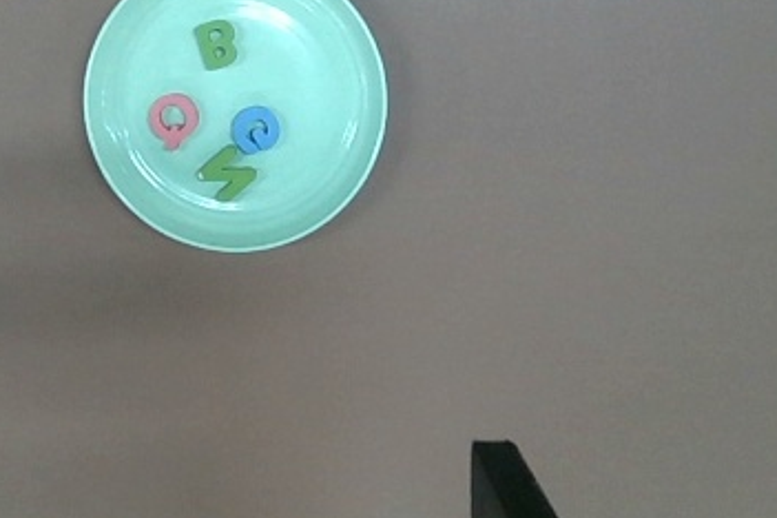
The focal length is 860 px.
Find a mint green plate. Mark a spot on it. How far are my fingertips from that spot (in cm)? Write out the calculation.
Where the fingertips would meet: pixel (218, 459), depth ≈ 16.4 cm
Mint green plate: pixel (233, 32), depth ≈ 57.4 cm
Ahead = object depth − fingertip depth = 57.4 − 16.4 = 41.0 cm
Right of the fingertips ≈ -1.7 cm
Down from the fingertips ≈ -13.7 cm
Total distance = √(ahead² + right² + down²) = √(41.0² + (-1.7)² + (-13.7)²) = 43.3 cm
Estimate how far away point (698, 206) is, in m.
0.590
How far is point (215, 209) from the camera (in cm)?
58.7
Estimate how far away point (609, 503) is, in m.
0.623
